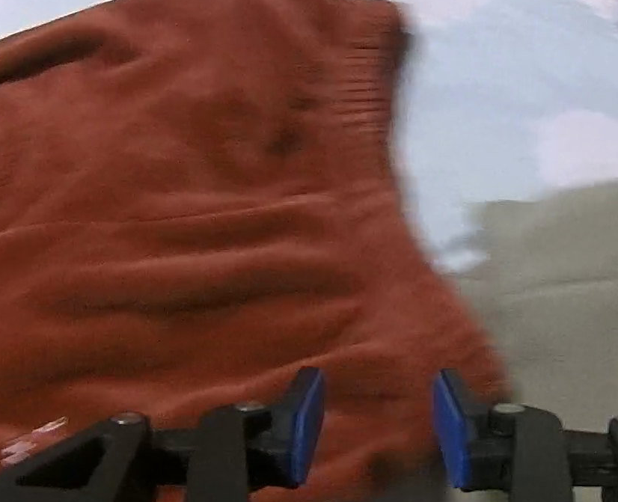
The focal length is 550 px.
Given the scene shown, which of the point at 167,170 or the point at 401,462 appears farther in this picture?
the point at 167,170

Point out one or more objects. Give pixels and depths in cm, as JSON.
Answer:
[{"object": "rust-red fleece garment", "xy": [107, 209], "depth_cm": 32.1}]

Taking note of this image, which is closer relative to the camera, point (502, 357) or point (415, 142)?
point (502, 357)

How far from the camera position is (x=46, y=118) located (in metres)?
0.394

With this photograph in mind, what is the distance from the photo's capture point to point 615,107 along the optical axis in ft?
1.062

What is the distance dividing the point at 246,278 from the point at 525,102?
0.211 meters

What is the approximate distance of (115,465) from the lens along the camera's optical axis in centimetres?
7.5

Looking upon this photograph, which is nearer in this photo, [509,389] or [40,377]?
[509,389]

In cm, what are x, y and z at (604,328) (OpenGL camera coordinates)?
(12.2, -3.3, -21.0)

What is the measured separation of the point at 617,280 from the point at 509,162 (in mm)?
124

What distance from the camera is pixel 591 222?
0.236 meters

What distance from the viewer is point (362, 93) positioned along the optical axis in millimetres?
331

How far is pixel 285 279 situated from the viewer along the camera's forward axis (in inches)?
11.14

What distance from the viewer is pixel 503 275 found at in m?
0.243

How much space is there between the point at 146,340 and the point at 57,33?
0.312 m

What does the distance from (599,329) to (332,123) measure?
0.631 ft

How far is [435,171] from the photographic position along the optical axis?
326 millimetres

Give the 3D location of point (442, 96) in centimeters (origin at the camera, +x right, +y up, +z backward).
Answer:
(8.6, 10.2, -35.2)
